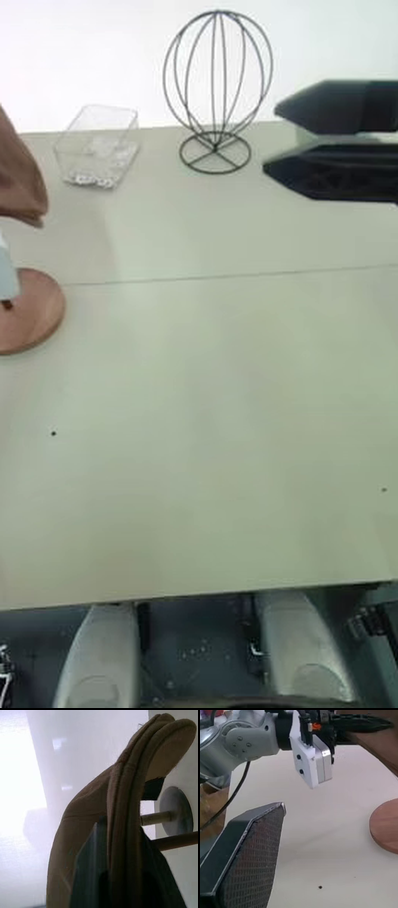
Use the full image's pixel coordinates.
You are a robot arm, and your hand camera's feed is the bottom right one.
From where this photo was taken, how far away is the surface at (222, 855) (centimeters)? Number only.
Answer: 6.9
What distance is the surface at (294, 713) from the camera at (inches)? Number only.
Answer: 13.8
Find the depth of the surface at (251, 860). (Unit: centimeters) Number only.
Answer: 7.5
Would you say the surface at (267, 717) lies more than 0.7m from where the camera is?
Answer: No.
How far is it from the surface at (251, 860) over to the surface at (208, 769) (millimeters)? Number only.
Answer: 348
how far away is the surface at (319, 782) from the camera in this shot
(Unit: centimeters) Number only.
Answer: 33.3
